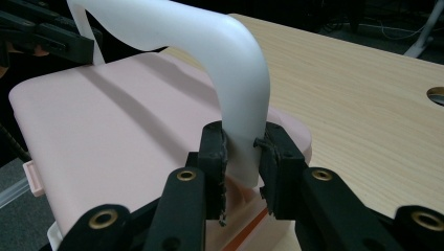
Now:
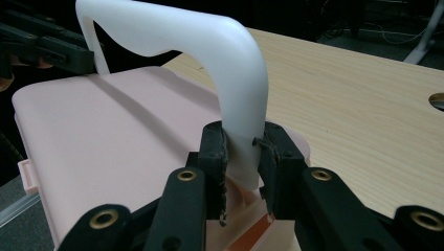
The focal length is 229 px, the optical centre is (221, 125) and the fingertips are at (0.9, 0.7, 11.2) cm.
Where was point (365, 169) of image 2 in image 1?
[362, 161]
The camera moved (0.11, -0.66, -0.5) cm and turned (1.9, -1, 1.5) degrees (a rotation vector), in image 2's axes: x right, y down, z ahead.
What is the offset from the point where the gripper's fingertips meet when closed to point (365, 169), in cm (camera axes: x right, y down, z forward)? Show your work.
Match in image 1: (362, 161)
Lens distortion: small
Corrected for the turn = (362, 161) rotated by (-1.9, 1, -1.5) degrees = (369, 165)
Parallax in x = 369 - 365 = 4 px, too small to triangulate
Depth ≈ 29.9 cm
Right of the camera ≈ 19.1 cm
Down from the camera ≈ 5.9 cm
From the fingertips = (right, down, depth) - fingertips = (19.1, 5.9, 29.9) - (0.9, 0.7, 11.2) = (18.2, 5.2, 18.7) cm
Between the fingers? no
